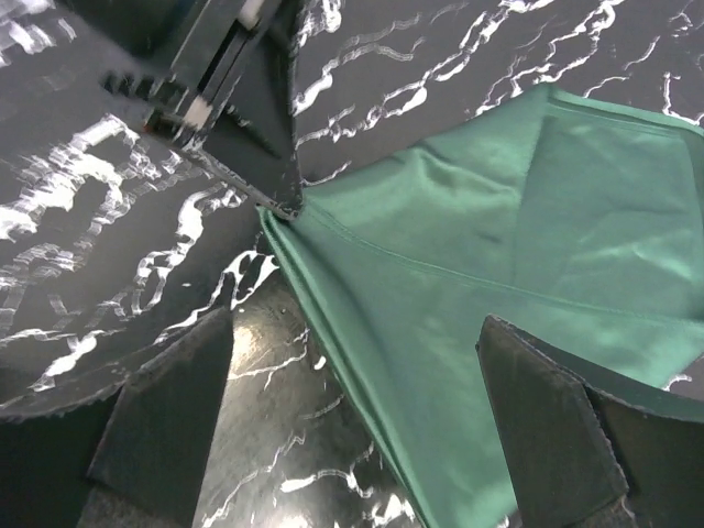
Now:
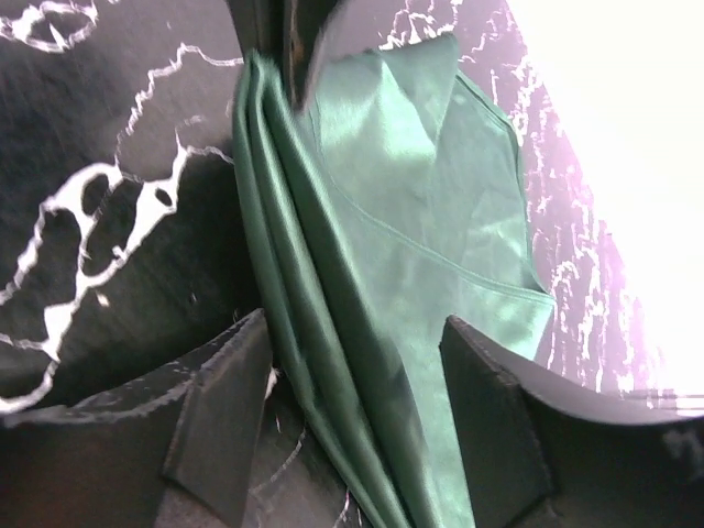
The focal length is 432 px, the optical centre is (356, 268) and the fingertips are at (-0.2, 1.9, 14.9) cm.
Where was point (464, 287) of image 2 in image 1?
[538, 311]
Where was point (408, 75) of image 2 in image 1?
[458, 145]
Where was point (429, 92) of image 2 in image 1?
[493, 149]
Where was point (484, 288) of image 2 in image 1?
[572, 313]
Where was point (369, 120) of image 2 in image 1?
[415, 192]
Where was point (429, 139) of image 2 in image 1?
[506, 185]
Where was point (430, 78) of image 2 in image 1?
[492, 137]
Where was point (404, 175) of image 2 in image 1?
[473, 221]
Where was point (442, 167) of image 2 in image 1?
[538, 203]
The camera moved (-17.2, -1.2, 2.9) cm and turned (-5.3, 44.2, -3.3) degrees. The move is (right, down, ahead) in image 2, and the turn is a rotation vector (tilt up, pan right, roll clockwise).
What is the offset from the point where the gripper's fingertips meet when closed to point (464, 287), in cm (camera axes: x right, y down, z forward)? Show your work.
In image 1: (538, 311)
Lens distortion: small
Corrected for the turn = (538, 311) rotated by (5.3, -44.2, 3.3) degrees = (185, 269)
Disparity in x = 185 - 464 = -279 px
Pixels from centre = 185 - 356 = -171 px
Depth = (focal length × move right - pixels from centre × move ahead) / disparity = (432 × (-17.2) - (-171) × 2.9) / (-279) = (-7430.4 - (-495.9)) / (-279) = -6934.5 / (-279) = 24.9 cm
Right of the camera = (x - centre x) × depth / focal length = (464 - 356) × 24.9 / 432 = 6.2 cm
Down from the camera = (y - centre y) × depth / focal length = (287 - 268) × 24.9 / 432 = 1.1 cm
Offset = (right, down, depth) - fingertips = (6.2, 1.1, 24.9) - (-0.2, 1.9, 14.9) = (6.4, -0.8, 10.0) cm
If I closed now, would that point be between the fingertips? no
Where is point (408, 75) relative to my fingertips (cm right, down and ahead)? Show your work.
In image 1: (458, 145)
Lens distortion: small
Corrected for the turn = (458, 145) rotated by (5.3, -44.2, 3.3) degrees = (105, 75)
Disparity in x = 105 - 408 = -303 px
Pixels from centre = 105 - 356 = -251 px
Depth = (focal length × move right - pixels from centre × move ahead) / disparity = (432 × (-17.2) - (-251) × 2.9) / (-303) = (-7430.4 - (-727.9)) / (-303) = -6702.5 / (-303) = 22.1 cm
Right of the camera = (x - centre x) × depth / focal length = (408 - 356) × 22.1 / 432 = 2.7 cm
Down from the camera = (y - centre y) × depth / focal length = (75 - 268) × 22.1 / 432 = -9.9 cm
Offset = (right, down, depth) - fingertips = (2.7, -9.9, 22.1) - (-0.2, 1.9, 14.9) = (2.9, -11.8, 7.2) cm
If I closed now, would that point be between the fingertips? no
